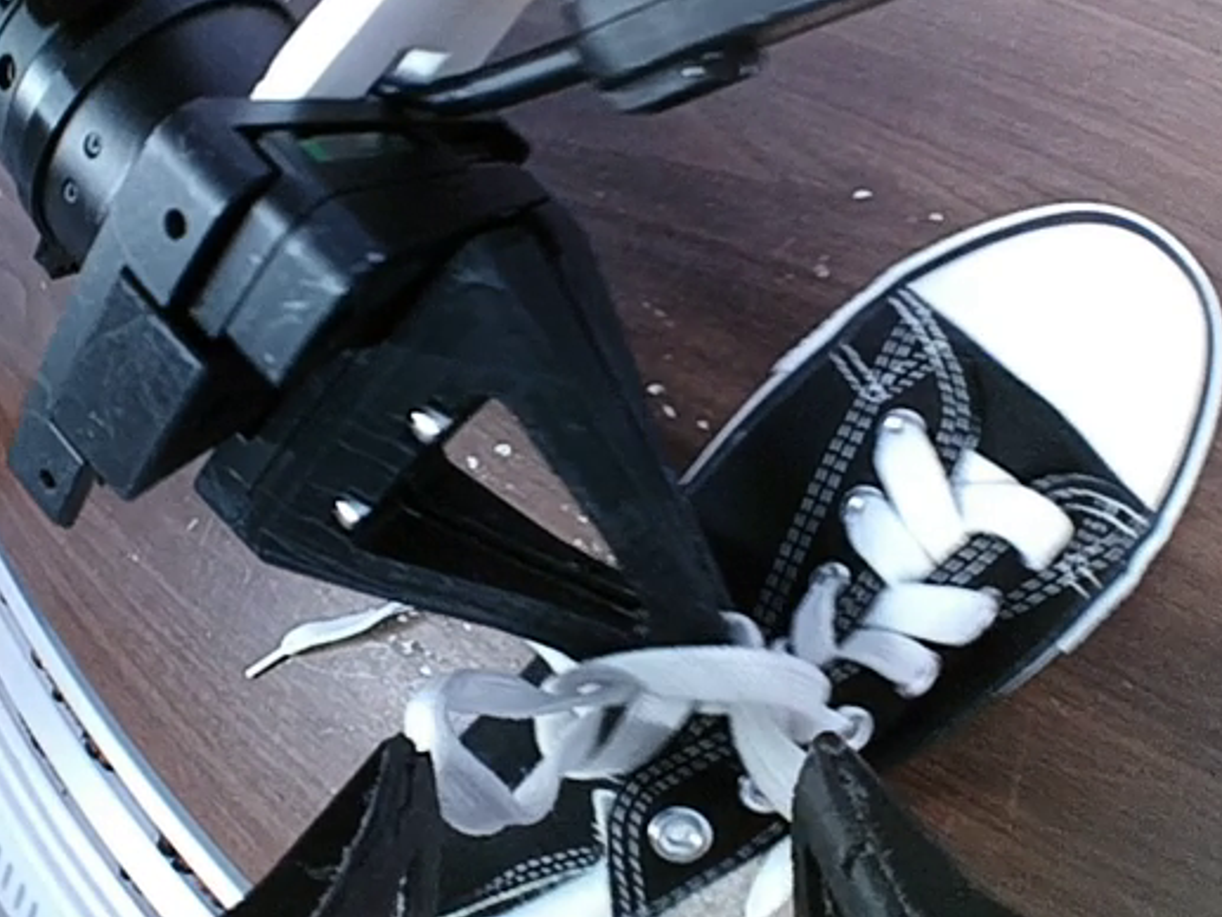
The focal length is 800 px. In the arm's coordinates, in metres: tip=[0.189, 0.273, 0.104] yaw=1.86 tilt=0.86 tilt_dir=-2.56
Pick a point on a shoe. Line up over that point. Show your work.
Shoe: pixel (960, 469)
Going straight down, the gripper lands at: (678, 749)
Error right in the picture ≈ 0.054 m
Error up in the picture ≈ 0.047 m
Picture right, in the arm's axes = (cos(yaw), sin(yaw)) = (cos(1.86), sin(1.86)) = (-0.285, 0.958)
Picture up, in the arm's axes = (-sin(yaw), cos(yaw)) = (-0.958, -0.285)
Move = error right · picture right + error up · picture up = 0.054 · (-0.285, 0.958) + 0.047 · (-0.958, -0.285) = (-0.060, 0.038) m
Goal = tip + move = (0.189, 0.273) + (-0.060, 0.038) = (0.129, 0.311) m
Distance to move = √((-0.060)² + 0.038²) = 0.071 m
Lined up before moving (within 0.02 m)? 0.071 ≥ 0.02, so no
